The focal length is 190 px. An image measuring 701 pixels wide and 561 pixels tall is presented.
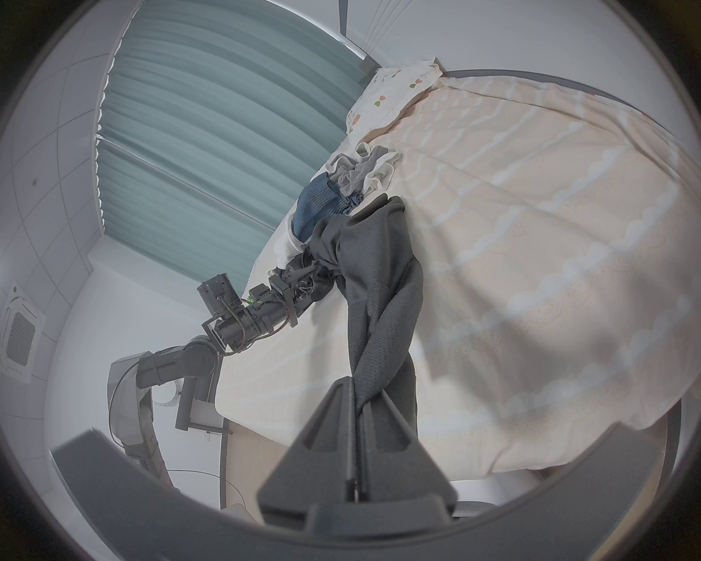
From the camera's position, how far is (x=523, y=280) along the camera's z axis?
5.06 inches

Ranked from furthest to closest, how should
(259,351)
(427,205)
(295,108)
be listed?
(295,108) > (259,351) > (427,205)

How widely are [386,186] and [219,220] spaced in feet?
6.900

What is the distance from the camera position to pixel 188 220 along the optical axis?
1695mm

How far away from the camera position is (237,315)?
27.0 centimetres

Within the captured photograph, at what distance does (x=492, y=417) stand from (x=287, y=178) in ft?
6.148

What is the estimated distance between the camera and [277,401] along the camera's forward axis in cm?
38.3

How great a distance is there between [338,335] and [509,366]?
244mm

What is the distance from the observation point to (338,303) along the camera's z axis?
1.139 feet

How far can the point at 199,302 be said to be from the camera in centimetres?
239.7

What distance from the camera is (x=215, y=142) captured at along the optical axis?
3.807 ft

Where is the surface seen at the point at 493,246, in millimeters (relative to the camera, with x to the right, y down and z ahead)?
(146, -34, 163)

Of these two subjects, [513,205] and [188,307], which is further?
[188,307]

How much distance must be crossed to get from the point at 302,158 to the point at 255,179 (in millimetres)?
489

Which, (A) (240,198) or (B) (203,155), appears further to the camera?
(A) (240,198)

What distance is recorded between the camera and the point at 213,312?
25.7 centimetres

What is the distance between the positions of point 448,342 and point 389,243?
0.370 ft

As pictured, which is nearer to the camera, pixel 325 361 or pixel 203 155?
pixel 325 361

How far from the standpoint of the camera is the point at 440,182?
0.255 m

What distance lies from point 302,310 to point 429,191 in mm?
306

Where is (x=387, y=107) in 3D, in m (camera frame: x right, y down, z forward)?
(0.119, -0.543, 0.463)

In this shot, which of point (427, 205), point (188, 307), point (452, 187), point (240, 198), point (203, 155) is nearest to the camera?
point (452, 187)

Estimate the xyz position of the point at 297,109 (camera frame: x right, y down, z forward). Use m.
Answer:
(-0.398, -1.283, 1.087)
